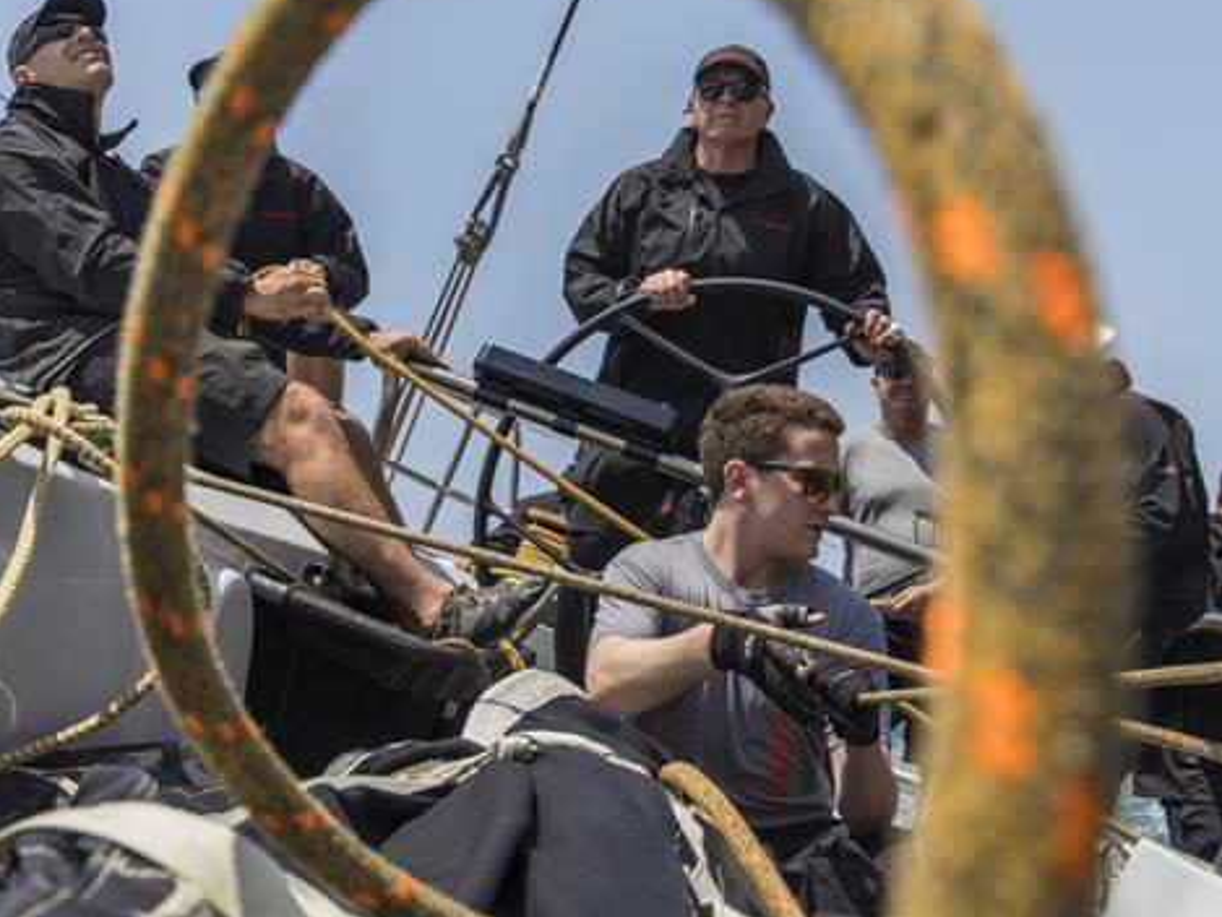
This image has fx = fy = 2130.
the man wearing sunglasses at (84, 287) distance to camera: 366.7cm
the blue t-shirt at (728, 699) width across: 52.1cm
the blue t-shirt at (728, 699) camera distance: 334.8cm
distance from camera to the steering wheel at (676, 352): 381.2cm
